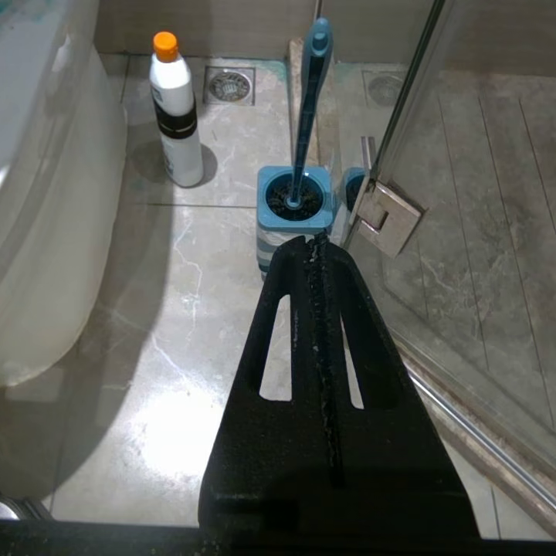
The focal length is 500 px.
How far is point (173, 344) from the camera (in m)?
0.725
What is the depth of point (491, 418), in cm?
64.5
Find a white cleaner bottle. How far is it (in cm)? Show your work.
Pixel: (171, 87)
Endpoints: (156, 112), (195, 106)
Span in pixels = √((195 − 156)² + (112 − 106)²) = 39 px
Real span ≈ 5.5 cm
Depth = focal length × real span / span in pixels = 500 × 5.5 / 39 = 70.5 cm
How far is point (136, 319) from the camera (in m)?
0.737
